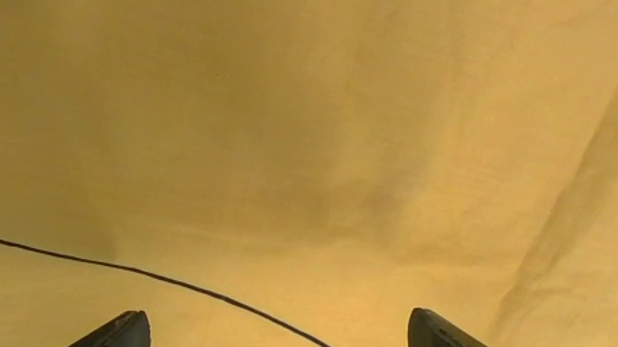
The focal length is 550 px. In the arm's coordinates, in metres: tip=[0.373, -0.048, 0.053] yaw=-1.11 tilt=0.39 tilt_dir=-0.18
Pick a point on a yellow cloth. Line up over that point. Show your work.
Yellow cloth: pixel (338, 126)
Spot straight below the gripper: (252, 258)
Offset right in the image ≈ 0.027 m
Offset up in the image ≈ 0.043 m
Image right, in the arm's axes = (cos(yaw), sin(yaw)) = (cos(-1.11), sin(-1.11)) = (0.445, -0.896)
Image up, in the arm's axes = (-sin(yaw), cos(yaw)) = (0.896, 0.445)
Move = offset right × image right + offset up × image up = 0.027 × (0.445, -0.896) + 0.043 × (0.896, 0.445) = (0.051, -0.005) m
Target = tip + move = (0.373, -0.048) + (0.051, -0.005) = (0.424, -0.053) m
Distance to move = √(0.051² + (-0.005)²) = 0.051 m
Lined up to begin with (within 0.02 m)? 0.051 ≥ 0.02, so no
